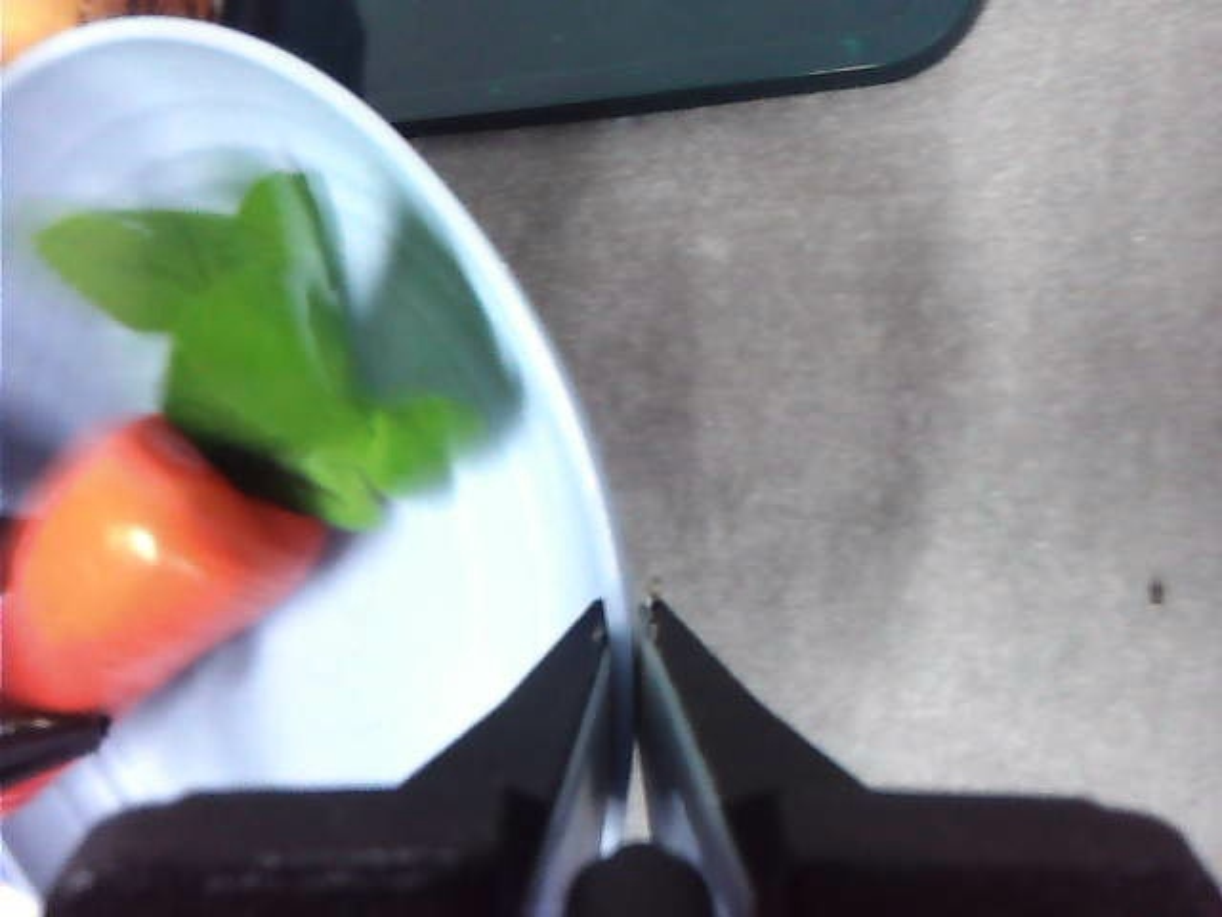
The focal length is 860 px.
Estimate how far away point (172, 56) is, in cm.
14.7
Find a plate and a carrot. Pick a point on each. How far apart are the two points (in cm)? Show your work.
Plate: at (413, 631), depth: about 17.0 cm
Carrot: at (146, 558), depth: about 15.6 cm
Offset across the image: about 4.7 cm
Depth offset = 17.0 - 15.6 = 1.4 cm
Distance = sqrt(offset across the image^2 + depth offset^2) = sqrt(4.7^2 + 1.4^2) = 4.9 cm
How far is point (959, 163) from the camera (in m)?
0.216
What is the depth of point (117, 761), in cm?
19.8
